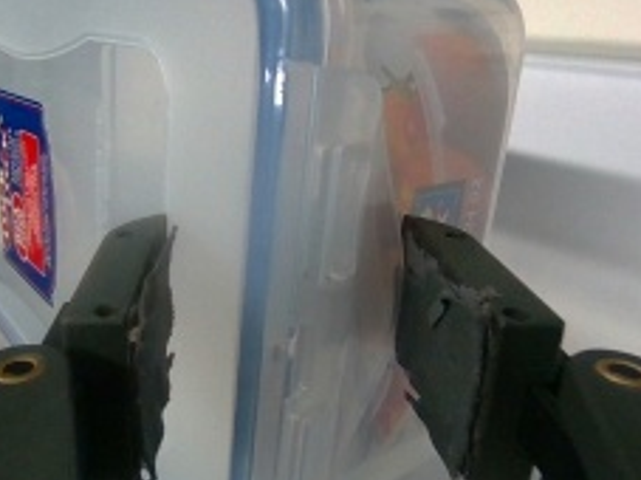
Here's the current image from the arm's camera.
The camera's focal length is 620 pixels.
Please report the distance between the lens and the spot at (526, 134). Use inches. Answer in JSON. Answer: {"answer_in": 10.1}
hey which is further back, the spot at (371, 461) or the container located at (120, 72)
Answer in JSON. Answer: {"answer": "spot at (371, 461)"}
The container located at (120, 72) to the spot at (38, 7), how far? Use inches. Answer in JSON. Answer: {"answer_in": 2.4}
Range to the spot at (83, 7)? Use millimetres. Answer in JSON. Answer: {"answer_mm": 122}
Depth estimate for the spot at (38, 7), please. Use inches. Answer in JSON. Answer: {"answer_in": 5.9}
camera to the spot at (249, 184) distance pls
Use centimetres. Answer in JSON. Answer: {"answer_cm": 8.2}
